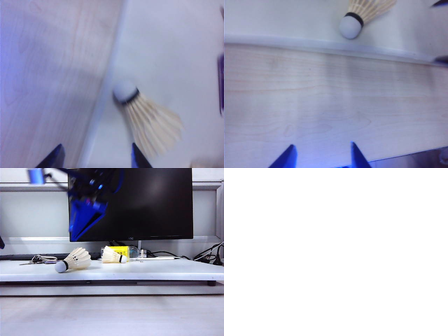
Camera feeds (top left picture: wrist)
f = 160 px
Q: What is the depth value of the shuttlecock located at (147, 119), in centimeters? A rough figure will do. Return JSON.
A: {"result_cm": 18}
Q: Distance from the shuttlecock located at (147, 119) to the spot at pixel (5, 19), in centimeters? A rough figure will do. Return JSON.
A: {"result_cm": 20}
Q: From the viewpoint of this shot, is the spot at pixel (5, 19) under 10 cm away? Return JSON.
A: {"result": false}
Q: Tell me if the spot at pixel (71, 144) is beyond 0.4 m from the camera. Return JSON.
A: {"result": false}
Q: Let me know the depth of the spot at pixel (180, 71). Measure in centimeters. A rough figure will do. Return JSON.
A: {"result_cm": 24}
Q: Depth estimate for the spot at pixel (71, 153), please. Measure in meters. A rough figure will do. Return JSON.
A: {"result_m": 0.24}
